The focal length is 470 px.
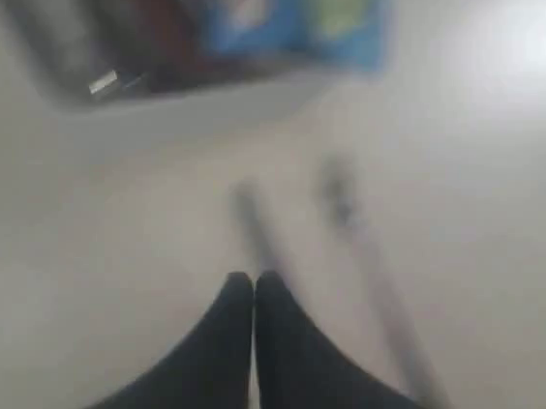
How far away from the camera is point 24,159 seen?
0.945 ft

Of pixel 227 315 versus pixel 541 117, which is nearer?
pixel 227 315

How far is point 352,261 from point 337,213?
3.9 centimetres

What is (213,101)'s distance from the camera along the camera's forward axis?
14.11 inches

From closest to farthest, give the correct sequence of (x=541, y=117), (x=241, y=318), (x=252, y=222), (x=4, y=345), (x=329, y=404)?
(x=329, y=404) < (x=241, y=318) < (x=4, y=345) < (x=252, y=222) < (x=541, y=117)

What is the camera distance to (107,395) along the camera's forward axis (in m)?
0.27

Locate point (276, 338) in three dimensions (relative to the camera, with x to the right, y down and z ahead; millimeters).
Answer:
(1, 23, 84)

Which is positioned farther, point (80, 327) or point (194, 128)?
point (194, 128)

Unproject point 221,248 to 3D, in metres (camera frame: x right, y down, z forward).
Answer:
(-0.035, 0.030, 0.320)

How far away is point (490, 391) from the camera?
36.7 cm

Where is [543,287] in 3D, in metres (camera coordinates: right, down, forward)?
(0.234, 0.072, 0.426)

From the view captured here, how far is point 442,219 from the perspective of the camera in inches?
16.26

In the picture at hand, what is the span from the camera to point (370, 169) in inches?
15.84

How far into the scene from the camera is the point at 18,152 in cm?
28.8

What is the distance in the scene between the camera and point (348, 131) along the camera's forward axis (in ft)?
1.34

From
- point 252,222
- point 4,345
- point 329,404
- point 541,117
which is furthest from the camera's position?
point 541,117

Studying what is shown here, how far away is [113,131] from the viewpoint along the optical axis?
12.28 inches

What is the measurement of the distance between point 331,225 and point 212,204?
9.4 centimetres

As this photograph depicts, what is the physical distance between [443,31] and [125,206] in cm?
39.5

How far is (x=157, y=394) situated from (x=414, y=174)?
0.39 meters

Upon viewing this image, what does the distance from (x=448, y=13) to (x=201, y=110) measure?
330 mm

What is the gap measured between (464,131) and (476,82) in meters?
0.08
